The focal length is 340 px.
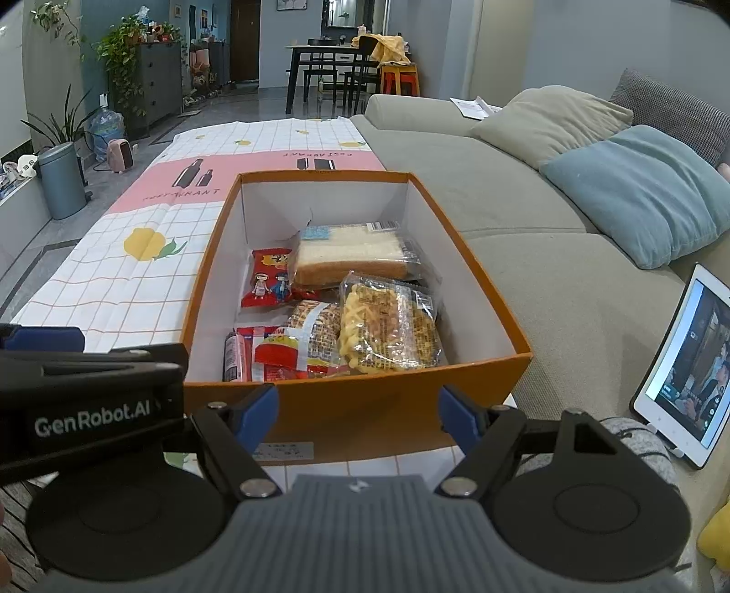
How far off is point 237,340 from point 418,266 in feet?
0.58

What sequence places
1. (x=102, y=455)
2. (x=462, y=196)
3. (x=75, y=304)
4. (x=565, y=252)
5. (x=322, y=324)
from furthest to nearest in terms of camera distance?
(x=462, y=196) > (x=565, y=252) > (x=75, y=304) > (x=322, y=324) > (x=102, y=455)

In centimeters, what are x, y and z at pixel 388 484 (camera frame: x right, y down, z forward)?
(0.5, 3.2, 5.7)

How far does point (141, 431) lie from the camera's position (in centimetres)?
7.8

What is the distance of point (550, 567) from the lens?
3.3 cm

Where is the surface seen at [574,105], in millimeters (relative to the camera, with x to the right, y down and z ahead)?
(631, -594, 733)

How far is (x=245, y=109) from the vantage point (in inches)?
118.18

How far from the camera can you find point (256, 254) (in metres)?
0.38

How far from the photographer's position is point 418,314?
0.27 metres

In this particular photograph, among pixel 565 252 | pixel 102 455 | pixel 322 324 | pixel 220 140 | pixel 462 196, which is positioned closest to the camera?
pixel 102 455

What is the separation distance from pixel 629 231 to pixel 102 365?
2.334 ft

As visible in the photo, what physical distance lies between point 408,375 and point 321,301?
16.1 centimetres

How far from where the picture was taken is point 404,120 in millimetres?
1040

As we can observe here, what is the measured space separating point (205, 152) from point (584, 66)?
141.4 cm

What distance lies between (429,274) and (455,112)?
3.499 feet

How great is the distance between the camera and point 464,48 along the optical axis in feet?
6.22

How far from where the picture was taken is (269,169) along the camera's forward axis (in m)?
0.65

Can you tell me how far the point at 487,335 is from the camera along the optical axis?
0.760ft

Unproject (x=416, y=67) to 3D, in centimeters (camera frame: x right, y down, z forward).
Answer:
(45.4, -195.8, 228.1)

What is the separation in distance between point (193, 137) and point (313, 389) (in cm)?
101.6

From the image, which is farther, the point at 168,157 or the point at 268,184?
the point at 168,157

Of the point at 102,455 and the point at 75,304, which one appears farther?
the point at 75,304

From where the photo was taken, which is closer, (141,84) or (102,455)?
(102,455)
